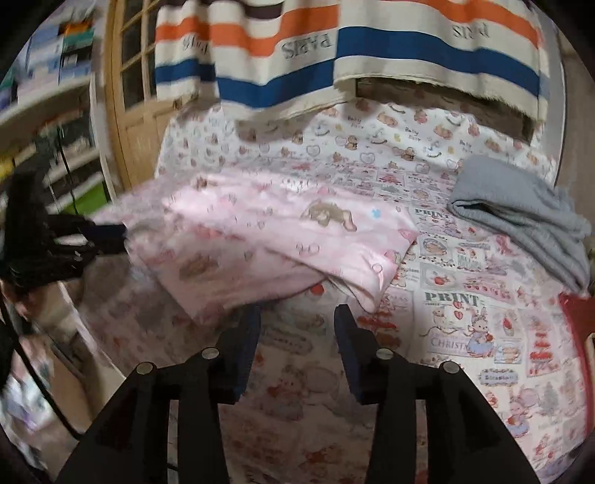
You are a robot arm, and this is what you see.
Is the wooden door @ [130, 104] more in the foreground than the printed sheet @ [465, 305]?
No.
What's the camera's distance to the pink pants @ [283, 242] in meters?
0.181 m.
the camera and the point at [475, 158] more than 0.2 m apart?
Yes.
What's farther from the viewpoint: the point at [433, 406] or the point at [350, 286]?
The point at [350, 286].
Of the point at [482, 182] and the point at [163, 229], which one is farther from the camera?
The point at [482, 182].
